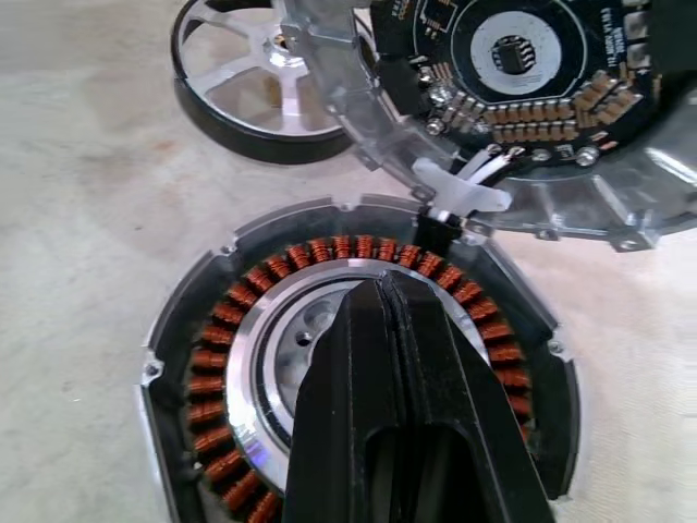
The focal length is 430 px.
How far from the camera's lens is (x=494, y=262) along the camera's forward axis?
112 mm

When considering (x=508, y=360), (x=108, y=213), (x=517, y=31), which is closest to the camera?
(x=517, y=31)

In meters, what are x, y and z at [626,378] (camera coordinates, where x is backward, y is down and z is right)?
(-0.120, 0.033, 0.081)

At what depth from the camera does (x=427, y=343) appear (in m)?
0.066

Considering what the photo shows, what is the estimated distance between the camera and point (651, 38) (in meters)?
0.067

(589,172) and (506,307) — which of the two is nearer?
(589,172)

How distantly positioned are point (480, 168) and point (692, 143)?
0.129 feet

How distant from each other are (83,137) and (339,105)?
0.125m

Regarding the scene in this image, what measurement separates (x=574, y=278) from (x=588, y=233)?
4.6cm

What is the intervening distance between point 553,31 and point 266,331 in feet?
0.281

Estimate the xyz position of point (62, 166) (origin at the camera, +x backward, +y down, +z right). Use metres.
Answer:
(-0.163, -0.037, -0.108)

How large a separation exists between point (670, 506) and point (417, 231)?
3.57 inches

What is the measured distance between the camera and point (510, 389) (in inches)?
4.08

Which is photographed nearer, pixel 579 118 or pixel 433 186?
pixel 579 118

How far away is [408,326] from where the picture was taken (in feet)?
0.231

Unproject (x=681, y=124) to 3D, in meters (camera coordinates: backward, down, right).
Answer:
(-0.073, -0.024, 0.058)

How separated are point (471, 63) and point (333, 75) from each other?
3.1 centimetres

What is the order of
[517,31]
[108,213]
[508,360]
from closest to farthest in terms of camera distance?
[517,31] < [508,360] < [108,213]

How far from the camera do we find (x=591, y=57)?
74 millimetres

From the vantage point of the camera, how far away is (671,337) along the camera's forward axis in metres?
0.126

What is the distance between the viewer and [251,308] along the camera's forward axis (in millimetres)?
108

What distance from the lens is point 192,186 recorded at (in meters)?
0.157

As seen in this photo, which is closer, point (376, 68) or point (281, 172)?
point (376, 68)
